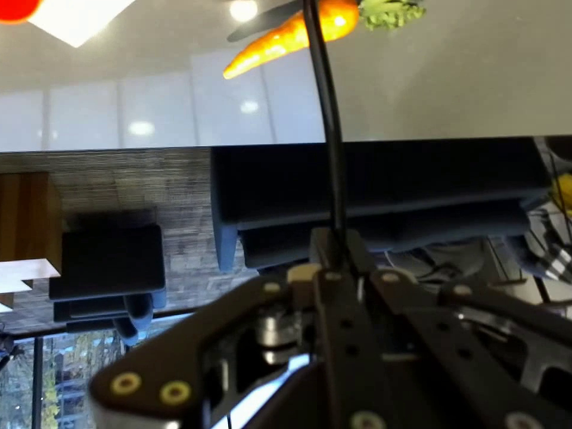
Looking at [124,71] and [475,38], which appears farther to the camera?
[475,38]

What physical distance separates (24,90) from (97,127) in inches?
3.94

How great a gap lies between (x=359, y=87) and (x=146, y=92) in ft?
0.892

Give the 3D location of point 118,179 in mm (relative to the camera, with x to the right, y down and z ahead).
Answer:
(-1053, -223, 2685)

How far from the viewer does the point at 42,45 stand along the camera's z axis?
415mm

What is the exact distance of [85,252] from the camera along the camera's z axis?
2795 millimetres

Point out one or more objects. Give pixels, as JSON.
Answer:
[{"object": "thin black handle", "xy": [331, 119]}]

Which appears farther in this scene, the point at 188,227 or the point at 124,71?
the point at 188,227

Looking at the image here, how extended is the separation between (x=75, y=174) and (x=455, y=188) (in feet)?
6.876

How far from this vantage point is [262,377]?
0.390ft

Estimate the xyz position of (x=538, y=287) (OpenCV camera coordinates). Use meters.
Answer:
(2.366, 0.688, 4.264)

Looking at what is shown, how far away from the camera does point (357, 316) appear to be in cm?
10.2

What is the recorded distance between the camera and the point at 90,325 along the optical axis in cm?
385.3

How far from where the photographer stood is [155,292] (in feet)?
9.383

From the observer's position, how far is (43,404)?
556.0 centimetres

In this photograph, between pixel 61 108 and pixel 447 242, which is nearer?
pixel 61 108

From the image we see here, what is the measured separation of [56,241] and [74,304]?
830 millimetres

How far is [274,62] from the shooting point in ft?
1.643
